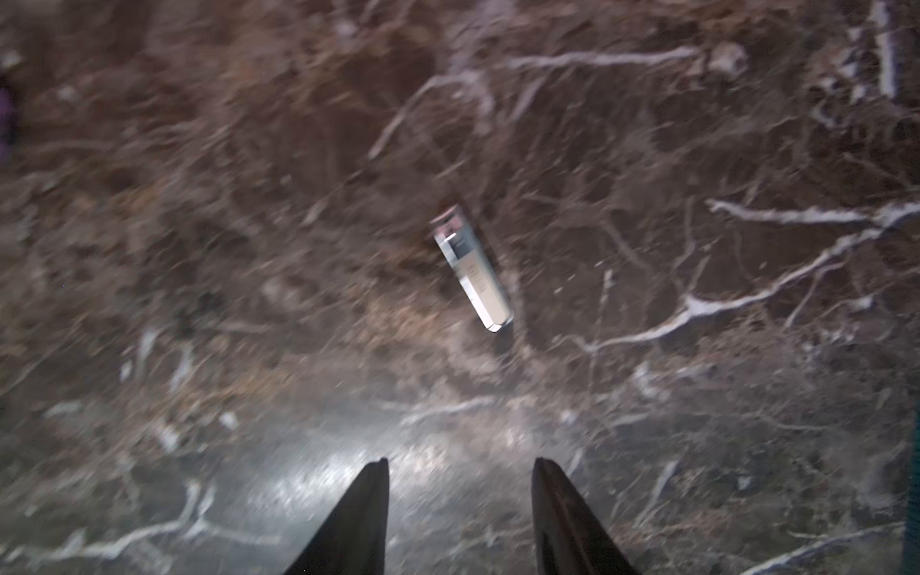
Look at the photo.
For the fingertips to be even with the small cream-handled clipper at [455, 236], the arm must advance 7.7 centimetres.
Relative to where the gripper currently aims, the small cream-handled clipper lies 0.1 centimetres left and 4.5 centimetres up.
